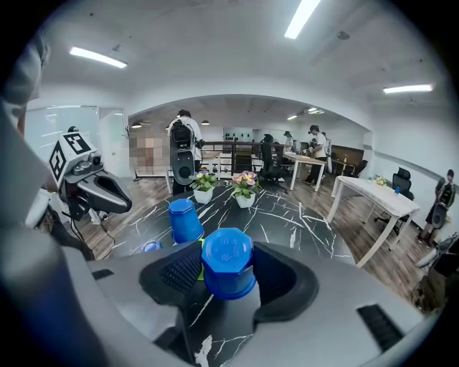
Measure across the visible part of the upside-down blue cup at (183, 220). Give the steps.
Physical size ≈ 5.4 cm
Opposite edges: (170, 223), (197, 217)
Size in pixels = √((197 − 170)² + (223 − 217)²) = 28 px
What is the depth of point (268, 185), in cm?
236.9
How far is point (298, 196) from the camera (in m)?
2.099
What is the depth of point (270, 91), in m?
1.845
